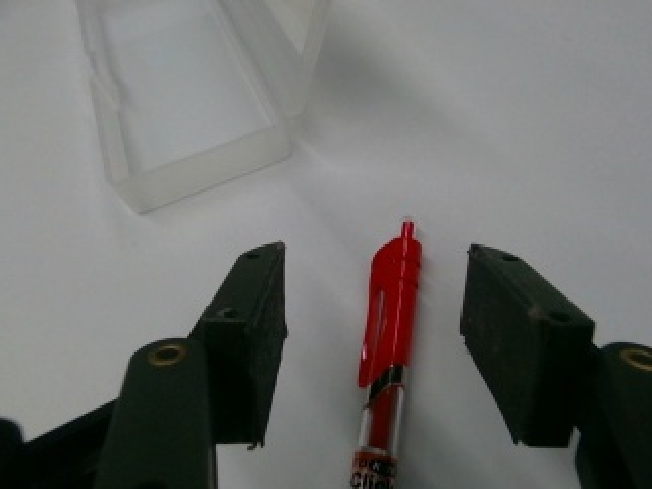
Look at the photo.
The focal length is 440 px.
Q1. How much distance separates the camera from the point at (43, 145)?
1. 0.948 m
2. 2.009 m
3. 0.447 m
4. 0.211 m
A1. 4.

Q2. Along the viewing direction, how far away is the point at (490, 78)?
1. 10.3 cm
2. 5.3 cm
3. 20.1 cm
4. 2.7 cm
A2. 3.

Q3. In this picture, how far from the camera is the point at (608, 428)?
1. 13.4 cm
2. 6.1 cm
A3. 2.

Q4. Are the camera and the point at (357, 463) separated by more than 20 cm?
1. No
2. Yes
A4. 1.

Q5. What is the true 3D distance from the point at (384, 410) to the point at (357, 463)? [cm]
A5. 1.5 cm

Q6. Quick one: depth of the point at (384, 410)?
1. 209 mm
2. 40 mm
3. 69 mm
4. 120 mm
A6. 4.

